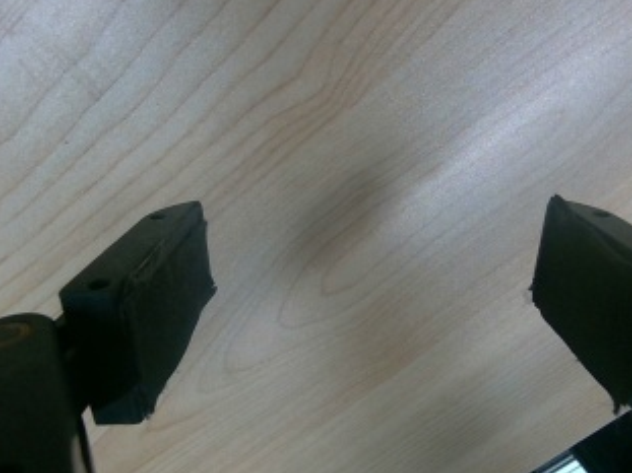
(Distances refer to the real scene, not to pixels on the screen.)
point (x=393, y=335) / point (x=460, y=199) distance	5.9 cm
point (x=259, y=65) / point (x=608, y=126) distance	11.9 cm
point (x=96, y=104) / point (x=383, y=262) distance	11.0 cm
point (x=259, y=65) camera range	14.2 cm
point (x=608, y=126) camera distance	14.4 cm
point (x=383, y=262) camera distance	16.2 cm
point (x=96, y=104) distance from lens	14.7 cm
